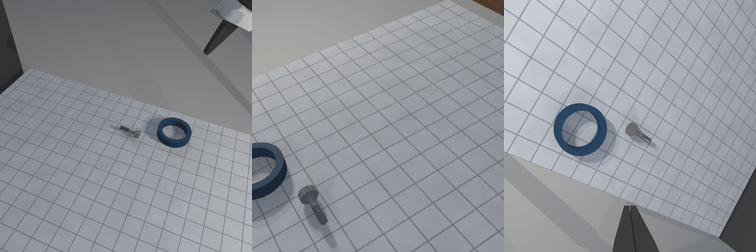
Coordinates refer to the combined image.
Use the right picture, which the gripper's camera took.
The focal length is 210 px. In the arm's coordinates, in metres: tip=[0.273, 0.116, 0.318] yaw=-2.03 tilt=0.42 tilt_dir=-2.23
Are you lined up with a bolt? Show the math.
Bolt: pixel (633, 130)
Where the gripper would land: (565, 134)
Gap right in the image ≈ 0.136 m
Gap up in the image ≈ 0.002 m
Image right, in the arm's axes = (cos(yaw), sin(yaw)) = (cos(-2.03), sin(-2.03)) = (-0.443, -0.896)
Image up, in the arm's axes = (-sin(yaw), cos(yaw)) = (0.896, -0.443)
Move = gap right * image right + gap up * image up = 0.136 * (-0.443, -0.896) + 0.002 * (0.896, -0.443) = (-0.058, -0.123) m
New position = tip + move = (0.273, 0.116) + (-0.058, -0.123) = (0.215, -0.007) m
Length of the move = sqrt((-0.058)^2 + (-0.123)^2) = 0.136 m
Lined up (within 0.02 m)? 0.136 >= 0.02, so no
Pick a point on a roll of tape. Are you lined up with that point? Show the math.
Roll of tape: pixel (592, 144)
Where the gripper would land: (565, 134)
Gap right in the image ≈ 0.050 m
Gap up in the image ≈ -0.021 m
Image right, in the arm's axes = (cos(yaw), sin(yaw)) = (cos(-2.03), sin(-2.03)) = (-0.443, -0.896)
Image up, in the arm's axes = (-sin(yaw), cos(yaw)) = (0.896, -0.443)
Move = gap right * image right + gap up * image up = 0.050 * (-0.443, -0.896) + (-0.021) * (0.896, -0.443) = (-0.041, -0.035) m
New position = tip + move = (0.273, 0.116) + (-0.041, -0.035) = (0.232, 0.081) m
Length of the move = sqrt((-0.041)^2 + (-0.035)^2) = 0.054 m
Lined up (within 0.02 m)? 0.054 >= 0.02, so no
